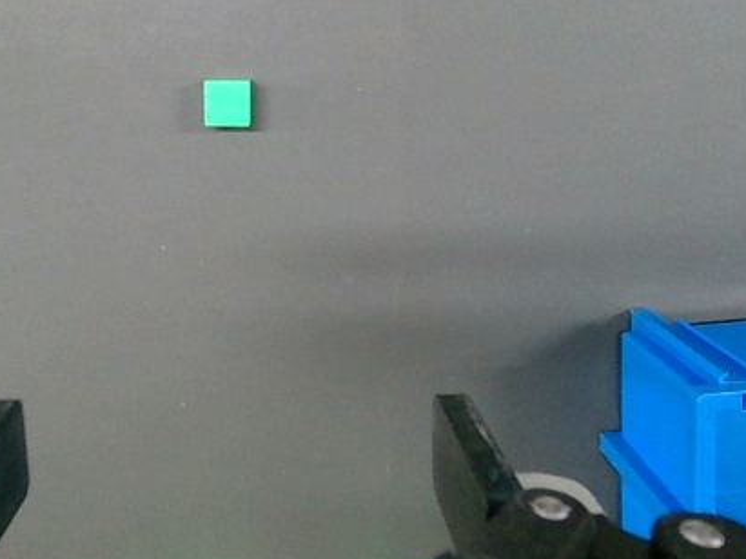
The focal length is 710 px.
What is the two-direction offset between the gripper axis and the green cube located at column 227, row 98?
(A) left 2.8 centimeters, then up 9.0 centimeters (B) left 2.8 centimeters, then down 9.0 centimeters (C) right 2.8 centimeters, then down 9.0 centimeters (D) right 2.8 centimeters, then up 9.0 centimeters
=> A
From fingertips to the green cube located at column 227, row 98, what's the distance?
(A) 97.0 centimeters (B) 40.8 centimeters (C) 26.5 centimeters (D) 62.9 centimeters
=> B
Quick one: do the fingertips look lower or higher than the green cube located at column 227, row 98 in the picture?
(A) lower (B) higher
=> A
